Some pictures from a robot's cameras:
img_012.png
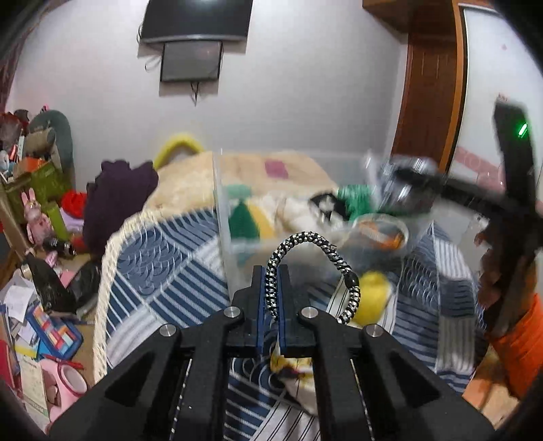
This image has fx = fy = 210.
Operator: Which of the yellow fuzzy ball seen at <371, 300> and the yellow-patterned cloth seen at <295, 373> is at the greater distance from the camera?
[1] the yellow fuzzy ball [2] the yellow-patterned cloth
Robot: [1] the yellow fuzzy ball
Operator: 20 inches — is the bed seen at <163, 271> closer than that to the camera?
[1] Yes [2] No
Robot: [1] Yes
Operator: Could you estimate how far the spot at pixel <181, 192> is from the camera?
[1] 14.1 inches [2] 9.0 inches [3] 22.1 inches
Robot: [3] 22.1 inches
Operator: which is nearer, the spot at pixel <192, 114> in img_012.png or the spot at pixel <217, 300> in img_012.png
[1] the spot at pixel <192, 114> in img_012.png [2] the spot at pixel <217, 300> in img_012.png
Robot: [2] the spot at pixel <217, 300> in img_012.png
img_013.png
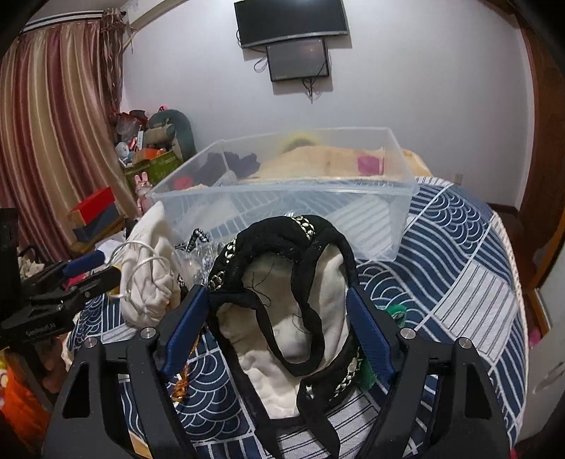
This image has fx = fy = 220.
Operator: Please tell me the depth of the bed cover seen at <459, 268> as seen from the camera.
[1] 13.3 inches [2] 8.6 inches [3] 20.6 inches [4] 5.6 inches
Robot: [4] 5.6 inches
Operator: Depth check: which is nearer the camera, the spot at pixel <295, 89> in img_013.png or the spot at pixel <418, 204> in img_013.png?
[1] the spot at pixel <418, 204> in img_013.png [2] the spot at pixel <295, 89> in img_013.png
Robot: [1] the spot at pixel <418, 204> in img_013.png
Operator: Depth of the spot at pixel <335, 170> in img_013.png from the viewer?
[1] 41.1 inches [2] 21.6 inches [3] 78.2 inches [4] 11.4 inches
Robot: [4] 11.4 inches
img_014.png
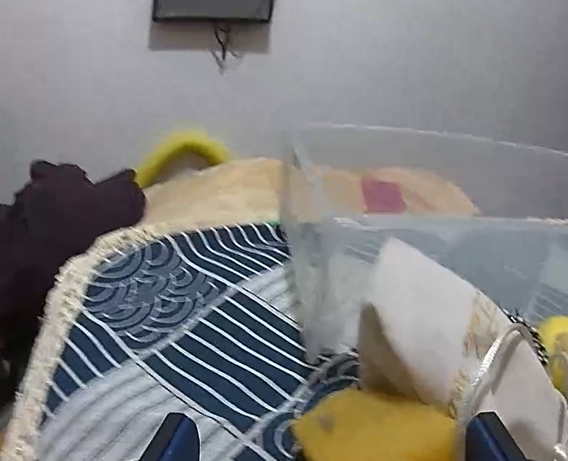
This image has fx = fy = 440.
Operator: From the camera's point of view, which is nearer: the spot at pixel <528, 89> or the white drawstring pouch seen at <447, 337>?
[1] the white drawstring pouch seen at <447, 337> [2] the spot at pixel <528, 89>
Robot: [1] the white drawstring pouch seen at <447, 337>
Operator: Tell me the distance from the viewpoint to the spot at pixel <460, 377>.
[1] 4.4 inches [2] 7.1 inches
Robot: [1] 4.4 inches
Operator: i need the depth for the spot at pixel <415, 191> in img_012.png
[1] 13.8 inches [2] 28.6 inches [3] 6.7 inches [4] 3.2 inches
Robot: [3] 6.7 inches
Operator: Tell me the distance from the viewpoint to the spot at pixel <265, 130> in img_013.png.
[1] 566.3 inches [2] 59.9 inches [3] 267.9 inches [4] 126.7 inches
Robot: [2] 59.9 inches
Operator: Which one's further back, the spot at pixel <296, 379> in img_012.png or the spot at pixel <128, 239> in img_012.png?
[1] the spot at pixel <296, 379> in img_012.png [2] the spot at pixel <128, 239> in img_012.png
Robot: [2] the spot at pixel <128, 239> in img_012.png
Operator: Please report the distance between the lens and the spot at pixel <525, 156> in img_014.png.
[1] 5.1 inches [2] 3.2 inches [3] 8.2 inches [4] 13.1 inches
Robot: [4] 13.1 inches
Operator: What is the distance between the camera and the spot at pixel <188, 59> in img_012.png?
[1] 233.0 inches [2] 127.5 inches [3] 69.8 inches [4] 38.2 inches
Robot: [4] 38.2 inches
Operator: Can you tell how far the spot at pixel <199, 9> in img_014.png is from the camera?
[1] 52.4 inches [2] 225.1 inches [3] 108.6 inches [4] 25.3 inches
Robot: [1] 52.4 inches
